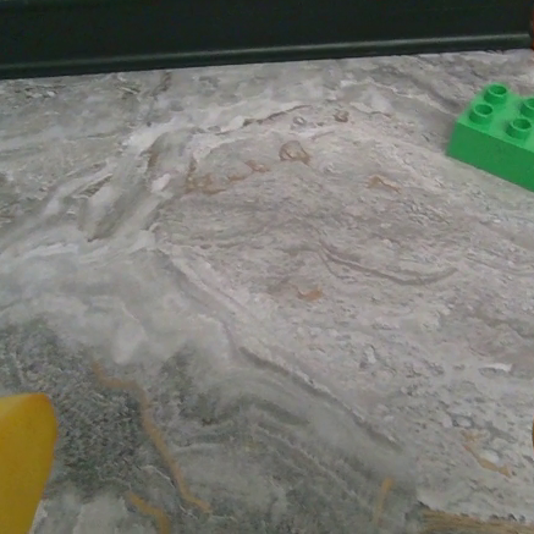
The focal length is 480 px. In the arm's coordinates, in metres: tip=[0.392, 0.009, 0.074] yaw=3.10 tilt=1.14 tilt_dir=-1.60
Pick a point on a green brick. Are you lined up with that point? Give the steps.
Green brick: at (521, 136)
Spot straight below the gripper: (295, 490)
Gap right in the picture ≈ 0.093 m
Gap up in the picture ≈ 0.124 m
Picture right, in the arm's axes = (cos(yaw), sin(yaw)) = (cos(3.10), sin(3.10)) = (-0.999, 0.042)
Picture up, in the arm's axes = (-sin(yaw), cos(yaw)) = (-0.042, -0.999)
Move = gap right × picture right + gap up × picture up = 0.093 × (-0.999, 0.042) + 0.124 × (-0.042, -0.999) = (-0.098, -0.120) m
Target = tip + move = (0.392, 0.009) + (-0.098, -0.120) = (0.294, -0.111) m
Distance to move = √((-0.098)² + (-0.120)²) = 0.155 m
Lined up (within 0.02 m)? 0.155 ≥ 0.02, so no
